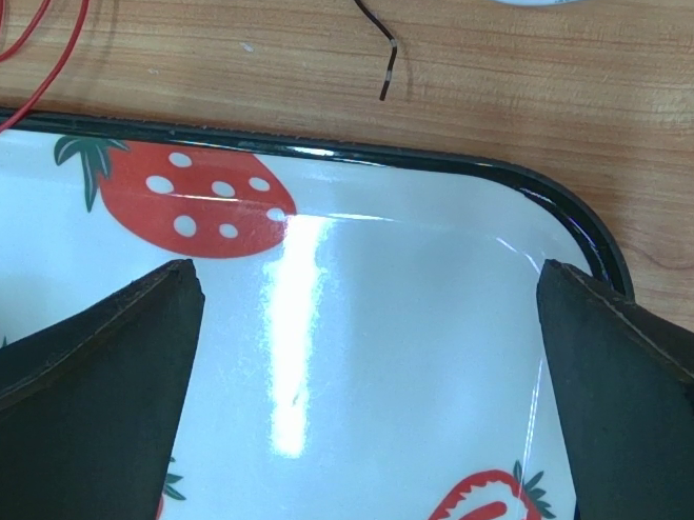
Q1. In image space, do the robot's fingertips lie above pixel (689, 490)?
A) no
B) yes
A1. B

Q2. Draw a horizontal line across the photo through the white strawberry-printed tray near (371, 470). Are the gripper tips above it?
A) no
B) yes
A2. B

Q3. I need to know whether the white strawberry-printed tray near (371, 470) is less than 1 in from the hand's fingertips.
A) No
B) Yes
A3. A

